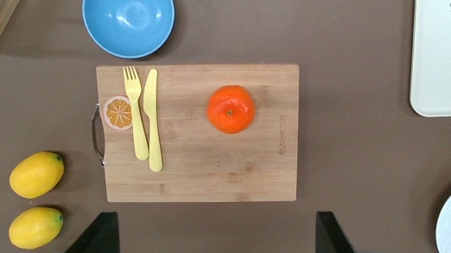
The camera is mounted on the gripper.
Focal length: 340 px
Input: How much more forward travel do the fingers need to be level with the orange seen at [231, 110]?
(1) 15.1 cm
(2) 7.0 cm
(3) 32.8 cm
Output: (3) 32.8 cm
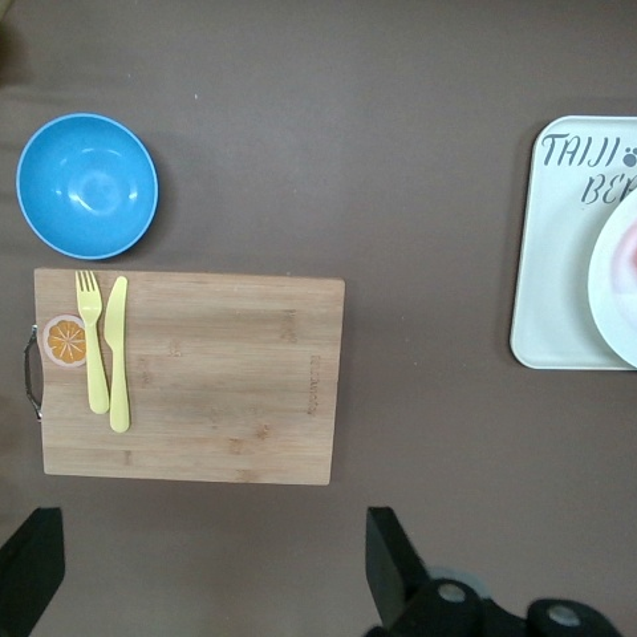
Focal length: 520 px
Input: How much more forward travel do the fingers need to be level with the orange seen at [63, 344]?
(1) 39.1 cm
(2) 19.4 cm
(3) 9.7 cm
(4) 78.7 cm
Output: (1) 39.1 cm
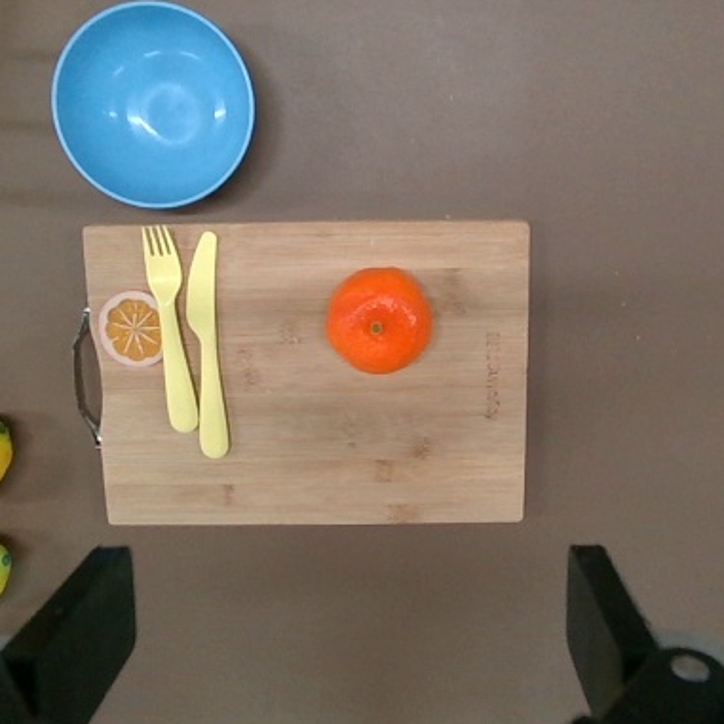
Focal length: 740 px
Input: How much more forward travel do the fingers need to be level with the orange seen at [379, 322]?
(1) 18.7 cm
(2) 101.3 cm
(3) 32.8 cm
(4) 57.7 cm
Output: (3) 32.8 cm
